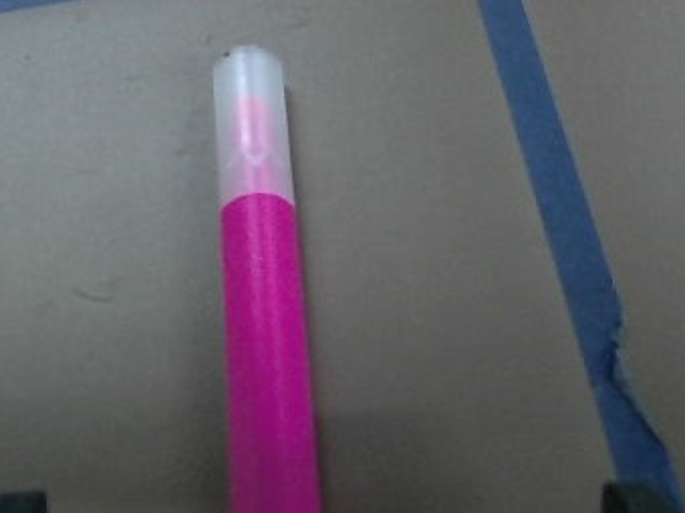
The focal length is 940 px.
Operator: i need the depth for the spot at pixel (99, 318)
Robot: 7.5 in from the camera.
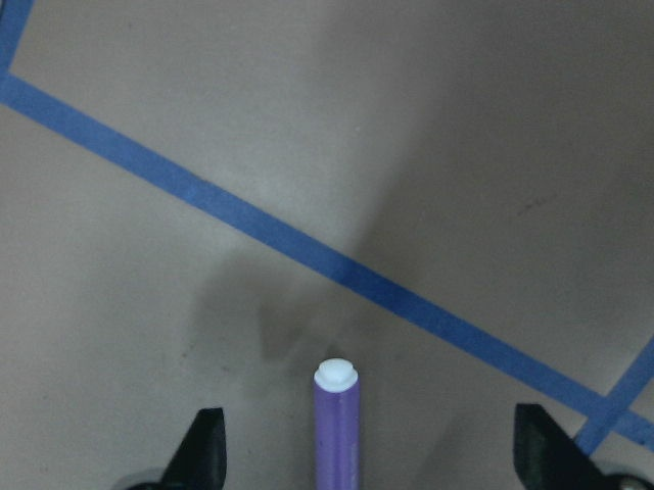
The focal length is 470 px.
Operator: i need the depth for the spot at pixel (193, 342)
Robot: 6.7 in from the camera.
